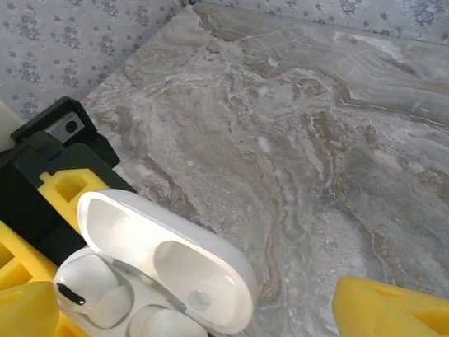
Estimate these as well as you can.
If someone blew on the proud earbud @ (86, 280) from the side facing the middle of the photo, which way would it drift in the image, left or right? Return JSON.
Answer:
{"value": "left"}
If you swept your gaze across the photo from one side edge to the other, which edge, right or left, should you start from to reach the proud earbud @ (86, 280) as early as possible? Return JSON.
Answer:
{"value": "left"}
